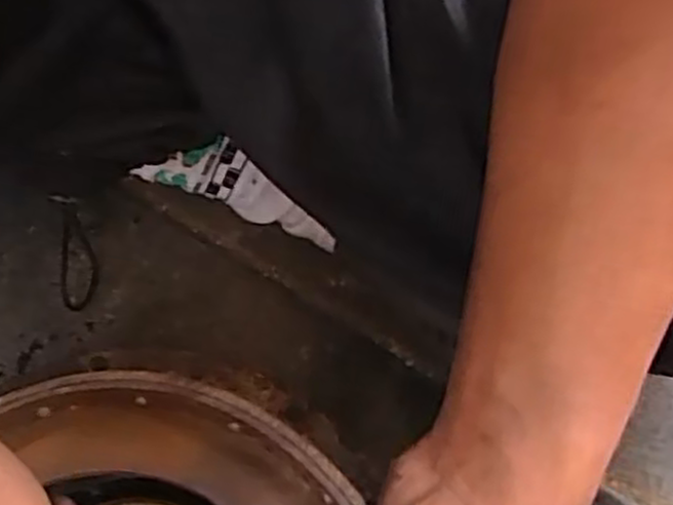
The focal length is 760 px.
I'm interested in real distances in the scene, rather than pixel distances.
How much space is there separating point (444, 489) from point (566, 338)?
6.3 cm

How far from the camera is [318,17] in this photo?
1.131 ft

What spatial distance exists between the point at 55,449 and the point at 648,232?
0.245 metres

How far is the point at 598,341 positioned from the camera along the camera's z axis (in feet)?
0.855

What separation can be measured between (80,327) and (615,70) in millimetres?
297

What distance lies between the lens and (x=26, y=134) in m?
0.321

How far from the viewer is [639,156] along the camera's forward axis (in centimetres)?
26.1

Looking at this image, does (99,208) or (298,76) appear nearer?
(298,76)

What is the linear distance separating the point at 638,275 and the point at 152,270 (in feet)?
0.853

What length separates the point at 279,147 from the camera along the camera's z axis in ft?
1.116

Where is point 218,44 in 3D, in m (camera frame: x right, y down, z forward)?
(-0.054, -0.092, 0.329)

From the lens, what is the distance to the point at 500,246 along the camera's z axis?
279 mm

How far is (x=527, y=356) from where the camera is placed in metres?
0.264

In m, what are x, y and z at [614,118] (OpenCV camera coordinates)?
(0.080, -0.042, 0.261)

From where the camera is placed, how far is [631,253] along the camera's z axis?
0.867 feet

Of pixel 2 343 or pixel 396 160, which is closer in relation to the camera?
pixel 396 160

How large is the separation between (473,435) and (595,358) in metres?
0.045

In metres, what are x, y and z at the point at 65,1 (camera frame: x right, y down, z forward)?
(-0.122, -0.114, 0.320)

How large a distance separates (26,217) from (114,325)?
85 mm

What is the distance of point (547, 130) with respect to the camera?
26.8cm
